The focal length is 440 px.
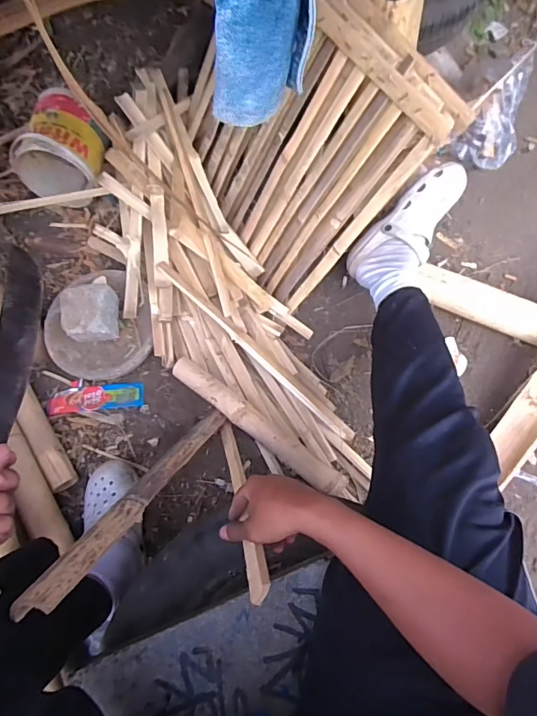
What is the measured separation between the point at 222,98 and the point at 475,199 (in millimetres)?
1007

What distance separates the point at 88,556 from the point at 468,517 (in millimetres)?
438

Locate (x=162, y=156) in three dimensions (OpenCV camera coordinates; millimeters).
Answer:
(-232, -436, 997)

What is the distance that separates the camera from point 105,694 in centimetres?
50.3

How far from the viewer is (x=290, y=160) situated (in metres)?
0.838

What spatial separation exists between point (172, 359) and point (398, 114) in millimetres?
595

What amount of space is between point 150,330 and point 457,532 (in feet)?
2.251

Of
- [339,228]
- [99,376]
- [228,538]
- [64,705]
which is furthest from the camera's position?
[99,376]

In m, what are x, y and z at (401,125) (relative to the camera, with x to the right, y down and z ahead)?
(0.200, -0.348, 0.694)

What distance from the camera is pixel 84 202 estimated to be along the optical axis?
1108 millimetres

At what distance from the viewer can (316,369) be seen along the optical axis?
0.949 meters

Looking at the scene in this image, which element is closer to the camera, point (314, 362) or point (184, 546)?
point (184, 546)

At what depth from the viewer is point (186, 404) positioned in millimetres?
962

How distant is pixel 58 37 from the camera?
1.379m

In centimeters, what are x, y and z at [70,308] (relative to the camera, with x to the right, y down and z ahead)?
(-40.1, -9.6, 90.4)

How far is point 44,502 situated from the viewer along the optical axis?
30.67 inches

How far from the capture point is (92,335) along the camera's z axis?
91.5cm

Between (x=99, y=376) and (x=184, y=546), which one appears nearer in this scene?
(x=184, y=546)

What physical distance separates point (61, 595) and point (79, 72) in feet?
4.594

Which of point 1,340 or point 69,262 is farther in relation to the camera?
point 69,262

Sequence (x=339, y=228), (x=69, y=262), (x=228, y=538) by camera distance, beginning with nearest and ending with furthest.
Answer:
(x=228, y=538) < (x=339, y=228) < (x=69, y=262)

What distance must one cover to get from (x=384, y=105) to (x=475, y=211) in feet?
1.593

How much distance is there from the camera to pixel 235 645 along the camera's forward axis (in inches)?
20.61
